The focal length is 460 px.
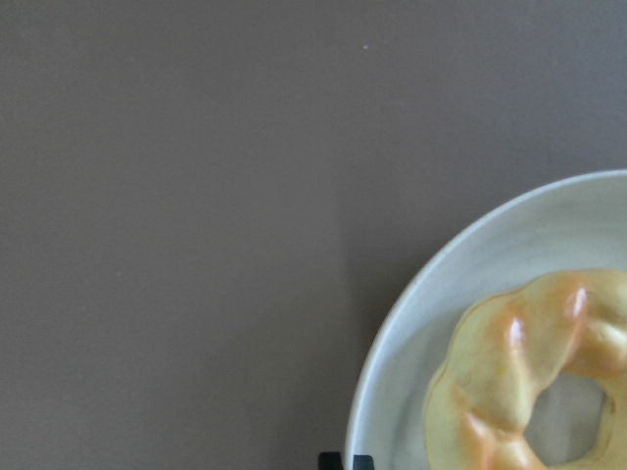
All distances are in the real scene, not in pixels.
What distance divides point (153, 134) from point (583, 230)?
15.6cm

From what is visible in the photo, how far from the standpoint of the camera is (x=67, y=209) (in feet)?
0.53

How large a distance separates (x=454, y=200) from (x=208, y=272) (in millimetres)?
92

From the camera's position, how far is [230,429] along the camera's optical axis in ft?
0.54

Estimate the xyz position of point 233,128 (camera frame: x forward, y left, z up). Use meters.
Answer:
(0.161, 0.028, 0.038)

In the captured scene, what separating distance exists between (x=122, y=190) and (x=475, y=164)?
0.13 m

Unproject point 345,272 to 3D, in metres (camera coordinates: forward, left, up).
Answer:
(0.164, -0.011, -0.013)

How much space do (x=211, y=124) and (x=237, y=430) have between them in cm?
11.0

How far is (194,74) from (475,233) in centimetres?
11.2

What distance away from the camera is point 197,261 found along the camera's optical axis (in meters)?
0.16

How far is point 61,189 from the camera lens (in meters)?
0.16

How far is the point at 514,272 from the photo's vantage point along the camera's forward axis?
0.532 feet

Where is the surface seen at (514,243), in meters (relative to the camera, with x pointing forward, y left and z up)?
(0.160, -0.070, -0.002)

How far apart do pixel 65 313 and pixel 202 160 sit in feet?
0.24

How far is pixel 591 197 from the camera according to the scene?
15.6 cm

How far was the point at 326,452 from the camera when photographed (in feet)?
0.54

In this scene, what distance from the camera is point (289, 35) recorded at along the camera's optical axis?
16.0 centimetres

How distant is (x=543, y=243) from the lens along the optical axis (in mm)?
162
